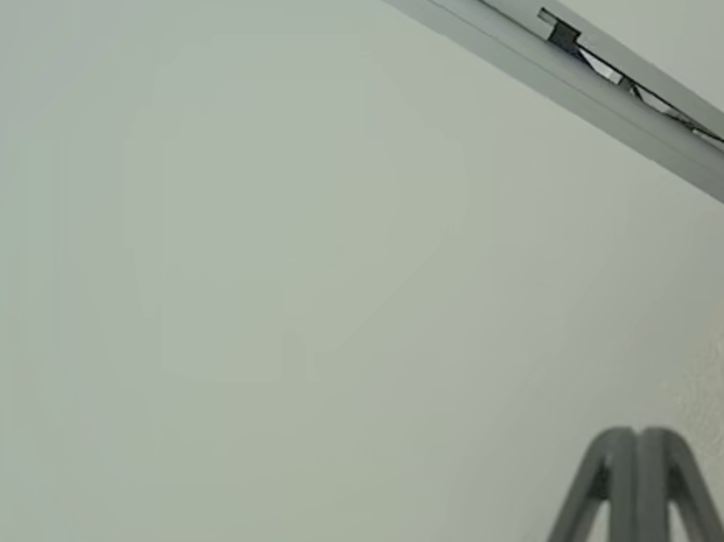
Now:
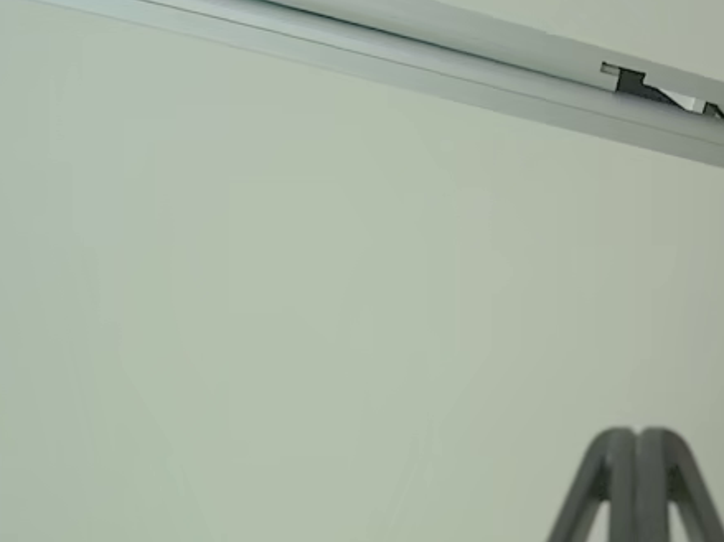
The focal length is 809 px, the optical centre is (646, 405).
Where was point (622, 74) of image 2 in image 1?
[558, 27]
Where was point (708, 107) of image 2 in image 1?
[626, 84]
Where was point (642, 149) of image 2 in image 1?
[562, 108]
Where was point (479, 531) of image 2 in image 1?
[289, 447]
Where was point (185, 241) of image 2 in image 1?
[31, 52]
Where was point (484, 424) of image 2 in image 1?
[322, 337]
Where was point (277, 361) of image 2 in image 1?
[106, 213]
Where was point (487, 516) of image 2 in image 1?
[302, 433]
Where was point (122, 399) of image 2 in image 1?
out of view
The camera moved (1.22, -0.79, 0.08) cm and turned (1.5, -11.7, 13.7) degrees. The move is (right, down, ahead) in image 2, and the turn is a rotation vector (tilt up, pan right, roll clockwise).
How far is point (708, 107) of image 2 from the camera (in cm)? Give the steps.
In image 1: (626, 84)
Lens distortion: small
Corrected for the turn = (626, 84) rotated by (-1.5, 11.7, -13.7) degrees = (717, 100)
Disparity in x = 717 − 708 = 9 px, too small to triangulate
Depth by eye ≈ 65.9 cm
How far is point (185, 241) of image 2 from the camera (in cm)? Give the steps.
In image 1: (31, 52)
Lens distortion: too large to triangulate
Depth by eye ≈ 71.0 cm
